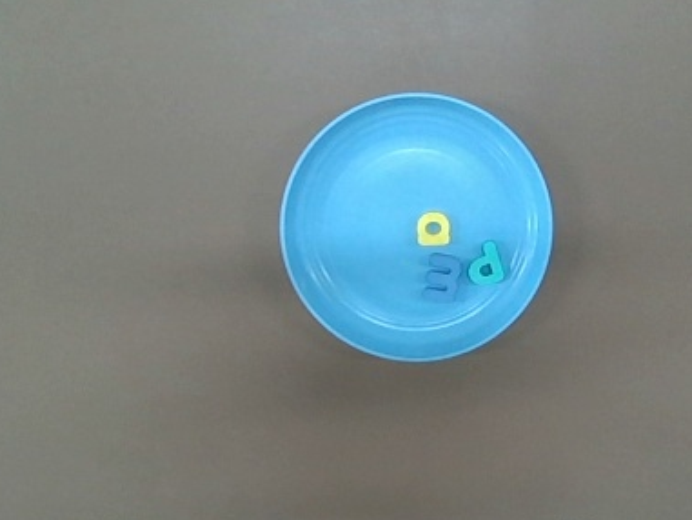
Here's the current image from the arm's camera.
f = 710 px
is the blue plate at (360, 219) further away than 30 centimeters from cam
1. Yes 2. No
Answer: 1
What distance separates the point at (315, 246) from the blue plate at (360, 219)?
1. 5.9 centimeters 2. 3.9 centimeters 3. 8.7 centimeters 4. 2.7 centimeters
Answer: 2
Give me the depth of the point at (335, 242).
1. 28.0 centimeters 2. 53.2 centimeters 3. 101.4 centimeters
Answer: 2
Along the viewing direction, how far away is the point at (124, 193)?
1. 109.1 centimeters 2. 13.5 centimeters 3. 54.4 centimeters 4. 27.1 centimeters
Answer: 3
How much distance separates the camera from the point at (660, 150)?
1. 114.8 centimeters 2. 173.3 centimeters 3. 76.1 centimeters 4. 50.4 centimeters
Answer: 4
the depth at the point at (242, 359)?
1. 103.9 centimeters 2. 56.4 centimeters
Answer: 2
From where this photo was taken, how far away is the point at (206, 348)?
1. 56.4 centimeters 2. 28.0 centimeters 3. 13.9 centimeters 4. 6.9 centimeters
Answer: 1
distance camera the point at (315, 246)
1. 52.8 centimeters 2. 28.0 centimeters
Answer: 1
